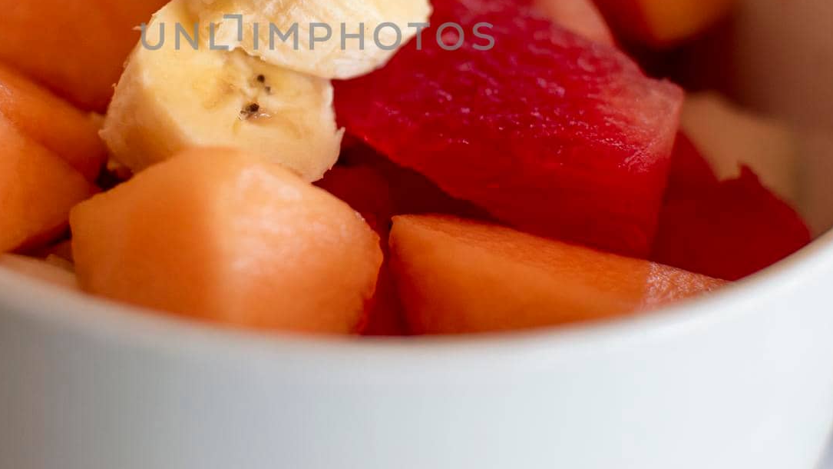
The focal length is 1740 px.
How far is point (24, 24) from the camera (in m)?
0.219
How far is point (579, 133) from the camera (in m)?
0.205
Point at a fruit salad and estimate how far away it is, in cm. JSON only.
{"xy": [282, 50], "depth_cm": 20.0}
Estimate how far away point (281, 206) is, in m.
0.182
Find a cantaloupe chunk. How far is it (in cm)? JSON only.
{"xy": [517, 277], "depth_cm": 18.2}
